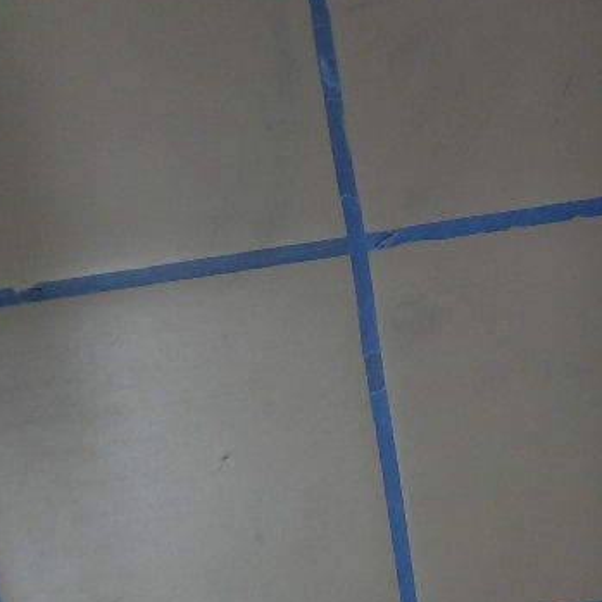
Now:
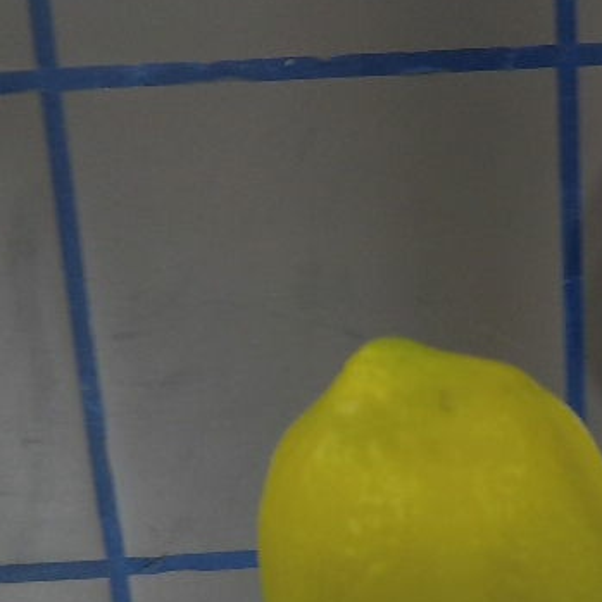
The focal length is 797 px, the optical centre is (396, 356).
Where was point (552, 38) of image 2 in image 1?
out of view
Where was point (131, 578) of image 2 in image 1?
[371, 253]
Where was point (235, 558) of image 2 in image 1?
[469, 221]
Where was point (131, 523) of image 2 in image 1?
[370, 196]
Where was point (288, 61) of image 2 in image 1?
out of view
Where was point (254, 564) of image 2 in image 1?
[484, 229]
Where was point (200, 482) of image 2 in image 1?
[432, 149]
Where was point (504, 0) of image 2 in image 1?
out of view
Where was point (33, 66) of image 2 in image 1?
out of view
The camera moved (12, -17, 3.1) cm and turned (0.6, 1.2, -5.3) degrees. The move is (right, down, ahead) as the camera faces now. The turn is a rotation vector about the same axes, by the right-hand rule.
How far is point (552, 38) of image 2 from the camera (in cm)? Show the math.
Same point in image 1: out of view, so can't triangulate
Estimated depth: about 36.5 cm
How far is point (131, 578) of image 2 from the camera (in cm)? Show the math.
Same point in image 1: (371, 253)
Lens distortion: small
Corrected for the turn = (371, 253) rotated by (-0.6, -1.2, 5.3) degrees = (364, 259)
Parallax in y = 259 - 578 = -319 px
Pixels from centre = 259 - 356 = -97 px
Depth = (focal length * move down - pixels from centre * move ahead) / parallax = (797 * (-17) - (-97) * 3.1) / (-319) = (-13549 - (-300.7)) / (-319) = -13248.3 / (-319) = 41.5 cm
